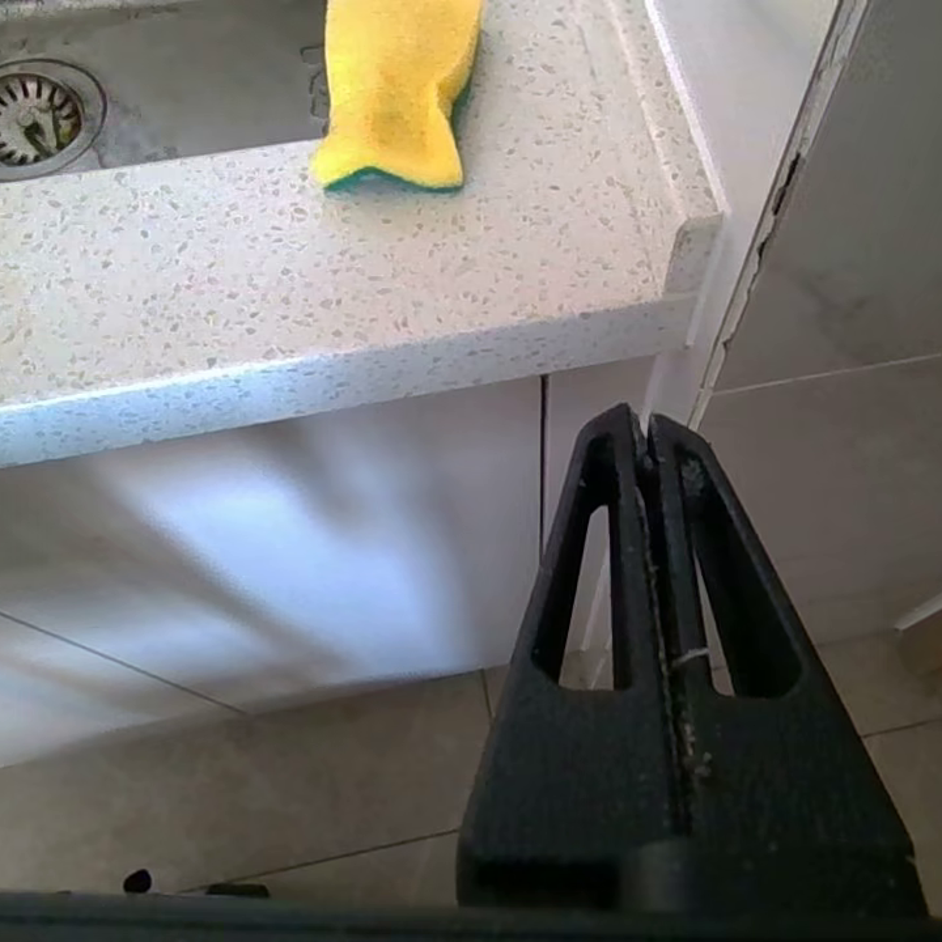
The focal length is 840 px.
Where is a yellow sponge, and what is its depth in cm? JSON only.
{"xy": [398, 41], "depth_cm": 31.3}
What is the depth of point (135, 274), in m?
0.299
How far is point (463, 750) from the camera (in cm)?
113.8
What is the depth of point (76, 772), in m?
1.117
